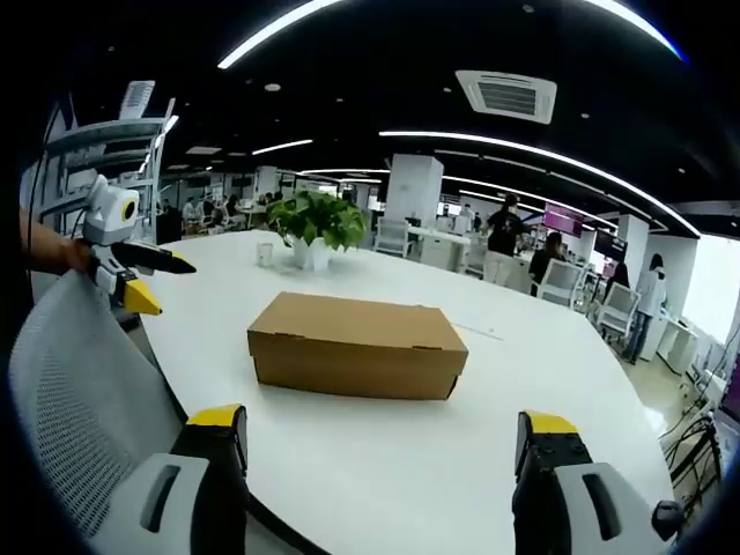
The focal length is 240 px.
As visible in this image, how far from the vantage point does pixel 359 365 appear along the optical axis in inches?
12.13

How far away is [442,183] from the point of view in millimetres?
5682

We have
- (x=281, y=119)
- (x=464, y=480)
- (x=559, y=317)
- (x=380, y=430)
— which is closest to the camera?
(x=464, y=480)

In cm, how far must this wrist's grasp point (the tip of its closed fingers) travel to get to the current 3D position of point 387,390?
21.5

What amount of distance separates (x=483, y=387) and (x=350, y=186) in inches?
237.40

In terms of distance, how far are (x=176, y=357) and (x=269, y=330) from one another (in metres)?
0.226

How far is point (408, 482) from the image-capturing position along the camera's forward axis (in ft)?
0.680

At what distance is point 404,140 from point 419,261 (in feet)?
10.139

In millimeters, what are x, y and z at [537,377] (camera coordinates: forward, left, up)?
(411, -324, -166)

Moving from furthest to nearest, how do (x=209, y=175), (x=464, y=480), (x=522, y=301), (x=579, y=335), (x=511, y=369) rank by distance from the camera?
(x=209, y=175), (x=522, y=301), (x=579, y=335), (x=511, y=369), (x=464, y=480)

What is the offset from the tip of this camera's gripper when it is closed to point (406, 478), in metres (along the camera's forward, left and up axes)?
(0.085, -0.017, -0.142)

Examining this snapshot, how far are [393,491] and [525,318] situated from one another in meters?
0.727

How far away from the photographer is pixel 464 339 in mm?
544

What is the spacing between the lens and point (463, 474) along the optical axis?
217 mm

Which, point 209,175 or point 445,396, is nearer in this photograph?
point 445,396

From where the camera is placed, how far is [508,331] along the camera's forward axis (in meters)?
0.614

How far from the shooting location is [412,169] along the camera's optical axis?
5.280 m

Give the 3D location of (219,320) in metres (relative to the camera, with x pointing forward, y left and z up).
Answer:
(0.454, 0.354, -0.053)

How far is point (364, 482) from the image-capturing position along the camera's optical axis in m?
0.203

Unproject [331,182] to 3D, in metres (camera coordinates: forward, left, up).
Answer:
(5.578, 1.221, 2.879)

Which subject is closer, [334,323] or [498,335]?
[334,323]

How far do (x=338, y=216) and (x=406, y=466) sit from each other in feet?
2.498

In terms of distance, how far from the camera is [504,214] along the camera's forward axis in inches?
100.26

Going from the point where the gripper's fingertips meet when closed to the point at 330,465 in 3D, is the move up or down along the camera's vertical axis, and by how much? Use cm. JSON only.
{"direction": "down", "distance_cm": 12.9}

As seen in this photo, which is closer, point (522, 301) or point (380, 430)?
point (380, 430)

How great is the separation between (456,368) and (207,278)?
797 mm

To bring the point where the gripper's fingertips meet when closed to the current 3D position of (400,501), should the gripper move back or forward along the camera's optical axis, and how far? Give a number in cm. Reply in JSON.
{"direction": "forward", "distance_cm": 5.7}
